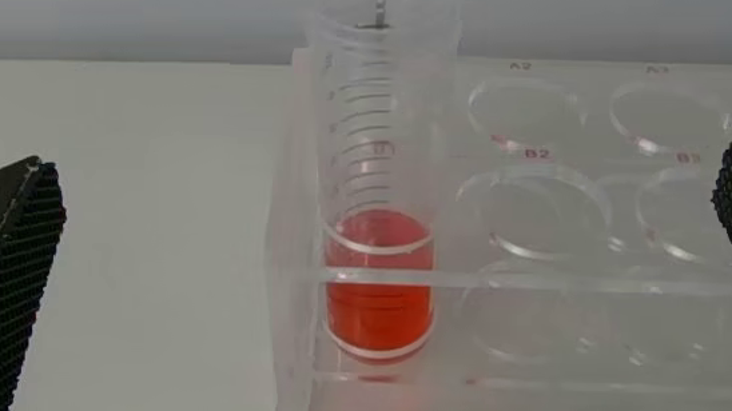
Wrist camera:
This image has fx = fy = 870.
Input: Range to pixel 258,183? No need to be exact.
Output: 0.31 m
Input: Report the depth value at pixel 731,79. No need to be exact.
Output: 0.36 m
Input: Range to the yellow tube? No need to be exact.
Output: I can't answer that: there isn't a yellow tube in the photo.
